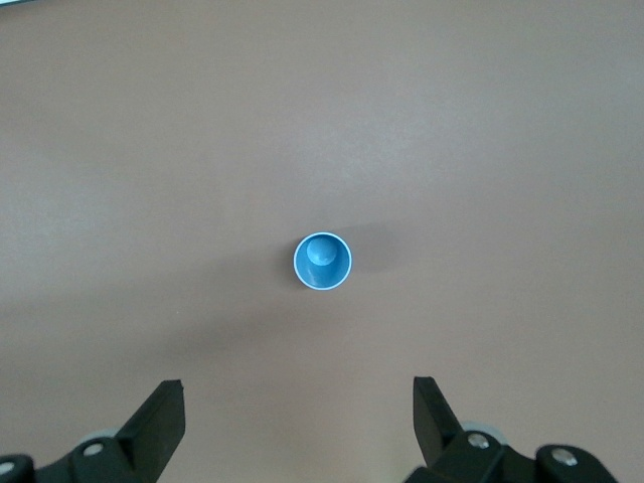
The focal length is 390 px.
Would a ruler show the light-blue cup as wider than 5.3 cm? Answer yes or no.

yes

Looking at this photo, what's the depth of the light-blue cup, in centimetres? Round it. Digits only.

63

